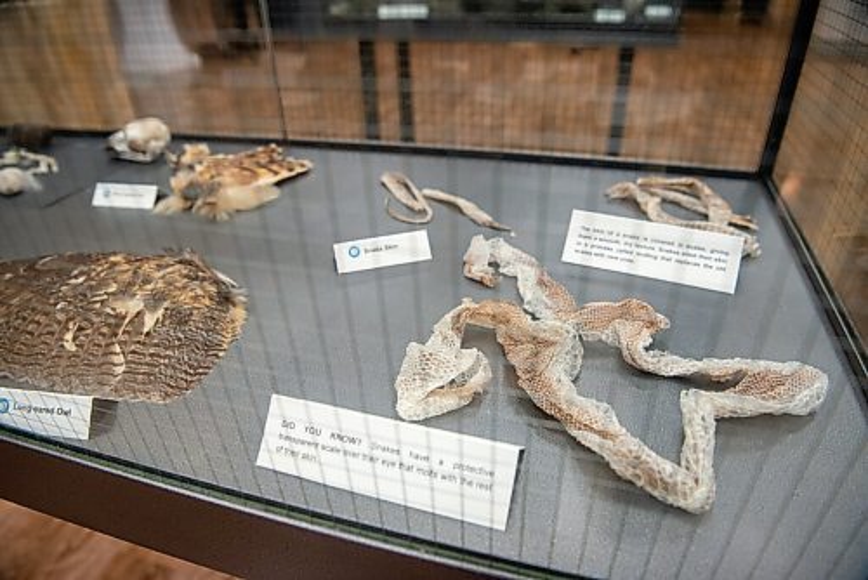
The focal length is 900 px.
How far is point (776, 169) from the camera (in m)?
0.989
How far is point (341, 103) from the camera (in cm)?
123.4
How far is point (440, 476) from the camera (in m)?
0.602
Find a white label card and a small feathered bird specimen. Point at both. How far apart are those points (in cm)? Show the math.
White label card: at (393, 461), depth ≈ 61.5 cm
Small feathered bird specimen: at (228, 179), depth ≈ 99.1 cm
Gap across the image ≈ 30.9 cm
Depth gap = 99.1 - 61.5 = 37.6 cm
Total distance = √(gap across the image² + depth gap²) = √(30.9² + 37.6²) = 48.7 cm
